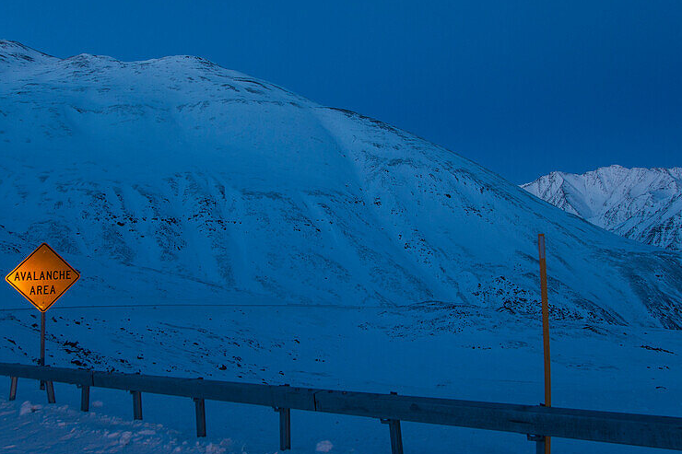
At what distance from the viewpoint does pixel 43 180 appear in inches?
2799

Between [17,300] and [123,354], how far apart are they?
17.8 meters

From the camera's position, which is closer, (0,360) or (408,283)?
(0,360)

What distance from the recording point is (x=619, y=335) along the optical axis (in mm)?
38553

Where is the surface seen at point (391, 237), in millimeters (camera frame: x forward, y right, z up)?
(73950, 6183, -1216)

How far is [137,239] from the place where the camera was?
63.0m

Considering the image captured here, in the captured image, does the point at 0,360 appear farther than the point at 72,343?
No

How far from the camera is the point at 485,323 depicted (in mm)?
38855

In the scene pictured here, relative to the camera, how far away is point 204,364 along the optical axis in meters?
24.5

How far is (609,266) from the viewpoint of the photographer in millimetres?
77452

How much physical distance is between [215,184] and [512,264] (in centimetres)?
3803

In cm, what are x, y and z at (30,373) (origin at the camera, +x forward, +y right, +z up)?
(1108, -579, -273)

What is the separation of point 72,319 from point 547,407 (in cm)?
2912

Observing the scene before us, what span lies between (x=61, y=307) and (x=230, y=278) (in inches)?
920

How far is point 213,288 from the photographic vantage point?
53.6 meters

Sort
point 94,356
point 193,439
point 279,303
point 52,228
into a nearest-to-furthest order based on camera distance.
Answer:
point 193,439
point 94,356
point 279,303
point 52,228

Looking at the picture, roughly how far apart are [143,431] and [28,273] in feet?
23.7

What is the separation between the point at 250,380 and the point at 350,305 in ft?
117

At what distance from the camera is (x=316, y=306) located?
47.3m

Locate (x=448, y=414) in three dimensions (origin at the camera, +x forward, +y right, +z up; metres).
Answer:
(6.46, 1.13, -1.99)

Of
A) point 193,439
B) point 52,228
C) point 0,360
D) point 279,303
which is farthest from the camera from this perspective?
point 52,228

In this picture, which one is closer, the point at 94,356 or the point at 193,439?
the point at 193,439

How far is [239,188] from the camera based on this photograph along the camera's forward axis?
7587cm
